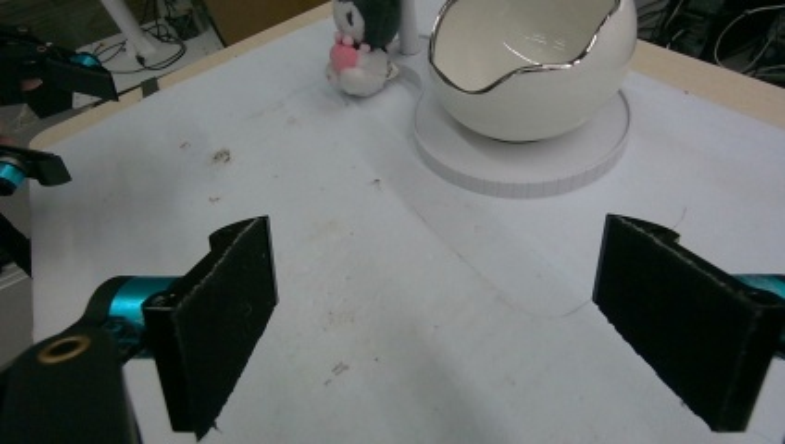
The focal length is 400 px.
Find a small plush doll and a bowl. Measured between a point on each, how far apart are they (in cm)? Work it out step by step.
Small plush doll: at (361, 69), depth ≈ 35.9 cm
Bowl: at (552, 71), depth ≈ 22.3 cm
Offset across the image ≈ 12.7 cm
Depth offset = 35.9 − 22.3 = 13.6 cm
Distance = √(offset across the image² + depth offset²) = √(12.7² + 13.6²) = 18.6 cm
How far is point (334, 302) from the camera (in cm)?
25.1
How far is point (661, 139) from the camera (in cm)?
29.0
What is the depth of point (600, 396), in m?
0.193
